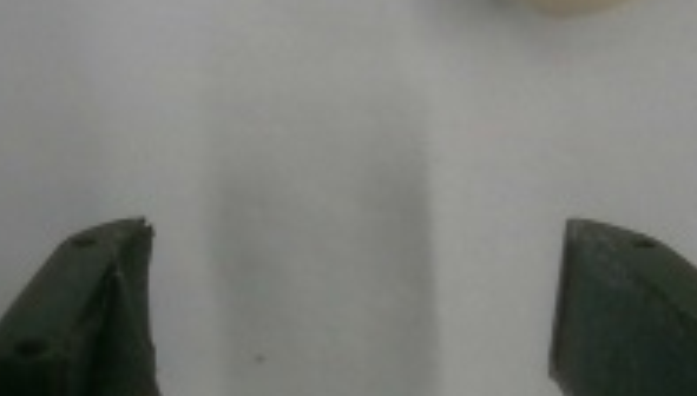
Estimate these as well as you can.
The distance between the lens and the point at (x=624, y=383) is 3.5 inches.
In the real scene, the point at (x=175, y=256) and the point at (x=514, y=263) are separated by 2.7 inches, point to point.
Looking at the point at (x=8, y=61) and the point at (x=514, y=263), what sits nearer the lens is the point at (x=8, y=61).
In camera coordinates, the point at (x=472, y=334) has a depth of 6.4 inches.
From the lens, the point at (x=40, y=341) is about 2.7 inches away.
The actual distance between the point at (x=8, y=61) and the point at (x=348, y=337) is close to 3.3 inches.
